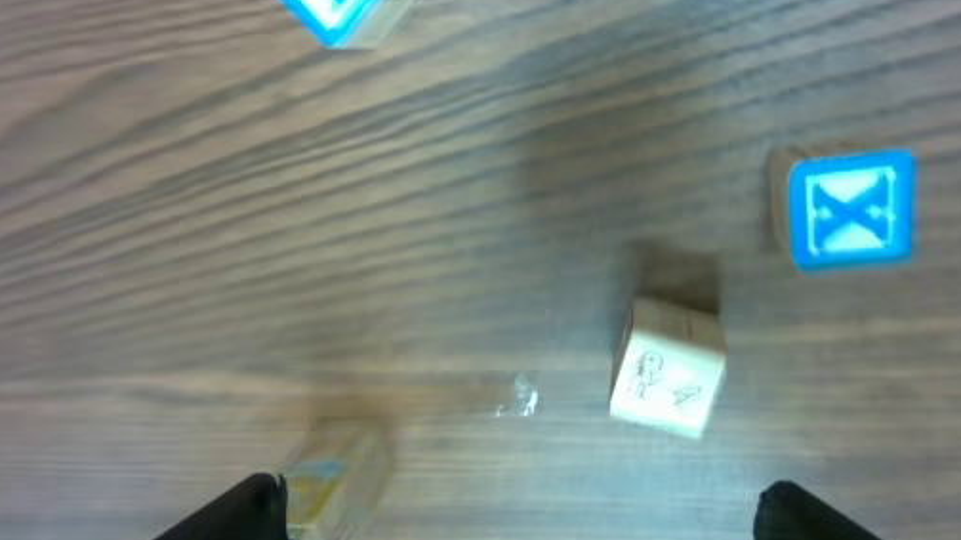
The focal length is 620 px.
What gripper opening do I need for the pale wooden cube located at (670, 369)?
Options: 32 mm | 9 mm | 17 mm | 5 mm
32 mm
